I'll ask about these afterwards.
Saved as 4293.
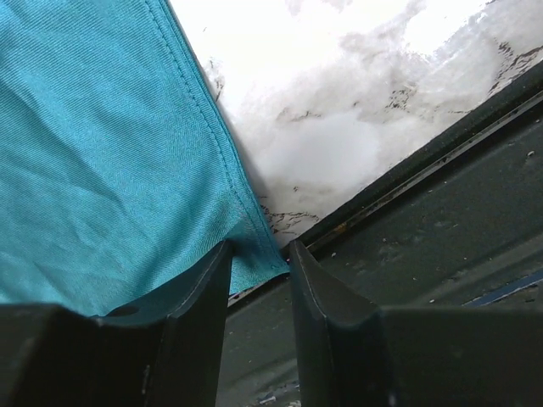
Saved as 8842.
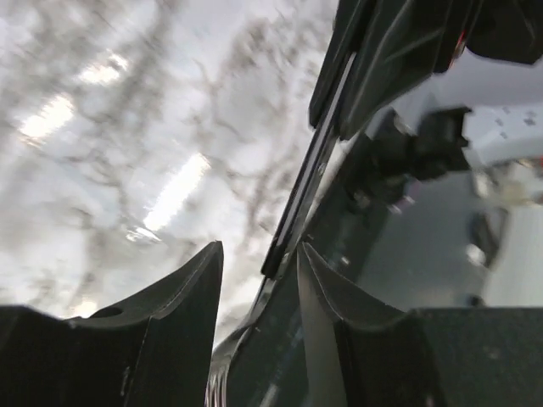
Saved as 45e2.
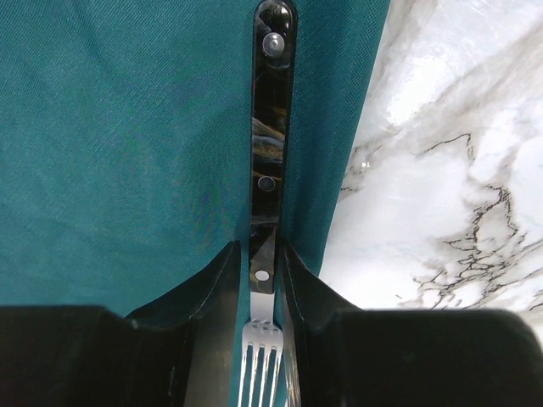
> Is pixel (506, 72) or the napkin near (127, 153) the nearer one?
pixel (506, 72)
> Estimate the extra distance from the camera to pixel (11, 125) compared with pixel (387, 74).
~30 mm
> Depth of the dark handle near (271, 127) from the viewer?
~107 mm
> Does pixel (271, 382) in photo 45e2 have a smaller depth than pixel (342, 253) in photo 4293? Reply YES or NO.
NO
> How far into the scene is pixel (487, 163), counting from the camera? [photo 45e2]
~115 mm
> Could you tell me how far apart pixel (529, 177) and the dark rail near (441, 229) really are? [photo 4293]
~35 mm
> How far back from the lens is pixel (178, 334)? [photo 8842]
~78 mm
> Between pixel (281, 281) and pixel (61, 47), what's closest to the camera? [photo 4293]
pixel (61, 47)
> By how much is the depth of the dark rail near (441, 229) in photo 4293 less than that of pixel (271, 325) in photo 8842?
262 mm
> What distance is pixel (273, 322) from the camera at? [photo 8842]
~398 mm
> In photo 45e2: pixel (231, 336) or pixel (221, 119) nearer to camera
pixel (231, 336)
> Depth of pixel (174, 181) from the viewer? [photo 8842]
~321 mm
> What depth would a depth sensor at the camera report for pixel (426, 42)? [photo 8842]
~171 mm
